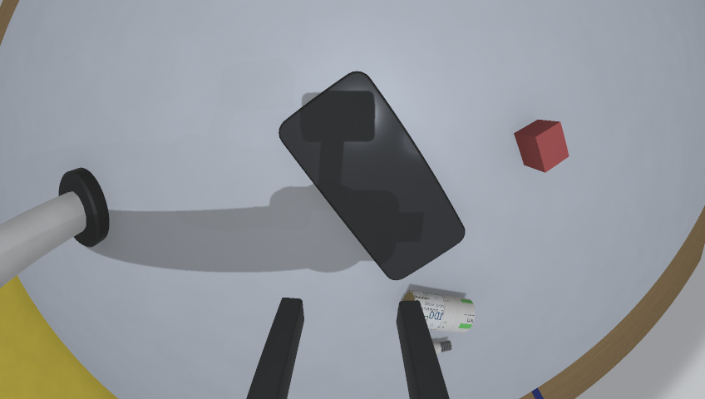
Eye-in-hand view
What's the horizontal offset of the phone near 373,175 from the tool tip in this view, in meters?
right by 0.015 m
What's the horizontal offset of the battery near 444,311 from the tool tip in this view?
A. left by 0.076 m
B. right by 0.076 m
B.
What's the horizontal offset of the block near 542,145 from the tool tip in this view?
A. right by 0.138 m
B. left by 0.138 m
A.
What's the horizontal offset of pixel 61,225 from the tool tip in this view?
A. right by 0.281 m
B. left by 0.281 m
B.
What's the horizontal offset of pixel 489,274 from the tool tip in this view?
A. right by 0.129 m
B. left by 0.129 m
A.
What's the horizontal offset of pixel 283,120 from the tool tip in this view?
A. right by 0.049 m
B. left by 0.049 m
B.
